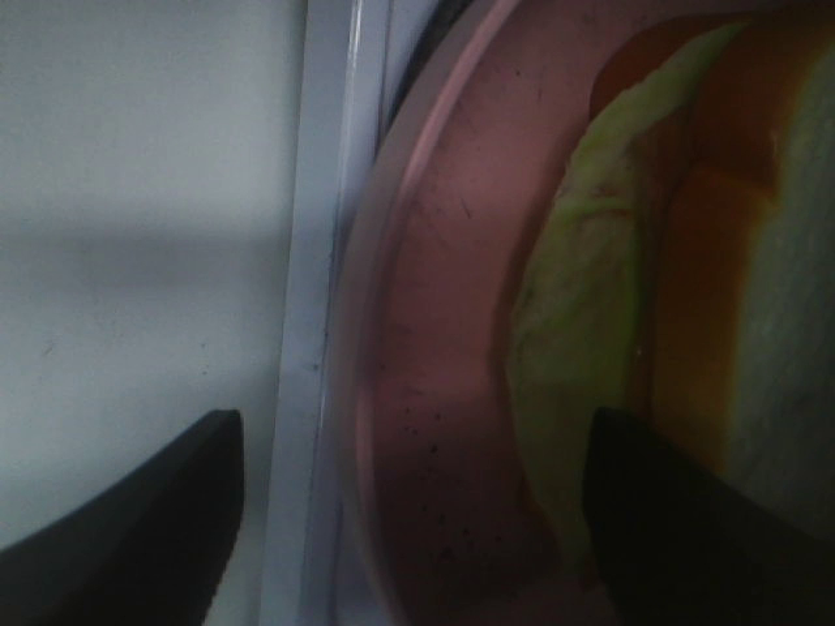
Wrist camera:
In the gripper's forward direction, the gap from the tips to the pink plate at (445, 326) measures 3.5 centimeters.
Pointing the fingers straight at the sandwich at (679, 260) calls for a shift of 5.7 centimeters right and 2.7 centimeters up.
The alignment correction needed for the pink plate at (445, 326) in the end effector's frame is 0.7 centimeters right and 1.1 centimeters up.
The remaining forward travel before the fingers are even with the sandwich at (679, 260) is 3.3 centimeters.
